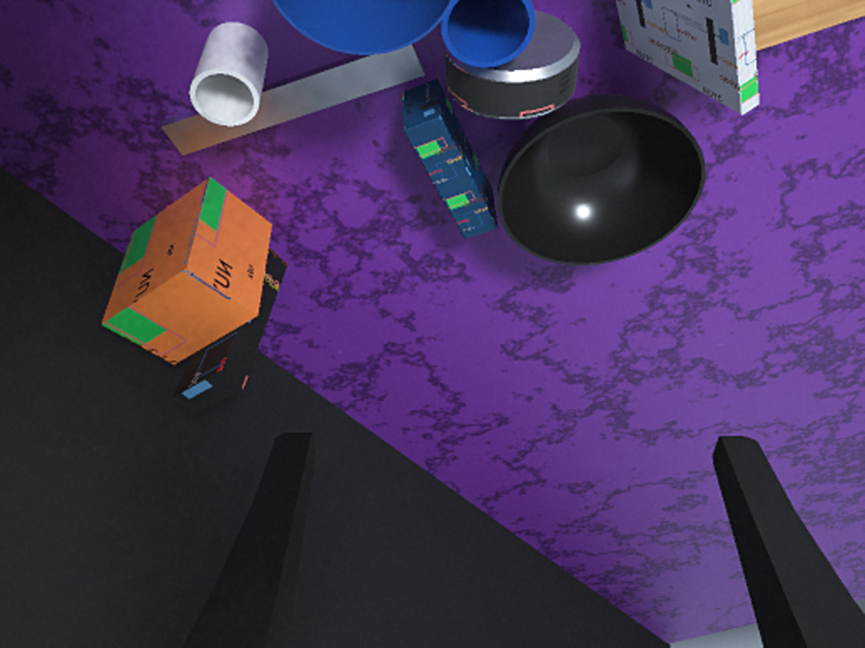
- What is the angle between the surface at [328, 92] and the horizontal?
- Approximately 0 deg.
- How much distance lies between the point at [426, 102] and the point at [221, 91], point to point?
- Approximately 0.139 metres.
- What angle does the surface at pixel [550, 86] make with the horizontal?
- Approximately 27 deg.
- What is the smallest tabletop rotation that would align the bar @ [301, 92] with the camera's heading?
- Approximately 72 deg.
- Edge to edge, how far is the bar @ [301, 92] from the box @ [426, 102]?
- Approximately 0.010 metres.
